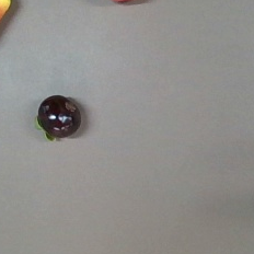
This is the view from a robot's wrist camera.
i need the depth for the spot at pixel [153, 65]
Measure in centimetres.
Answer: 62.4 cm
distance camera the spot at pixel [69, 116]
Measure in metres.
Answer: 0.590 m
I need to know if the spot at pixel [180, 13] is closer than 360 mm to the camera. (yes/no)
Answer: no
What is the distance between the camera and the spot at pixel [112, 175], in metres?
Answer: 0.640 m
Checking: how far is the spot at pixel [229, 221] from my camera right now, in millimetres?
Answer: 631 mm
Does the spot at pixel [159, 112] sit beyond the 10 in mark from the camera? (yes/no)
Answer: yes
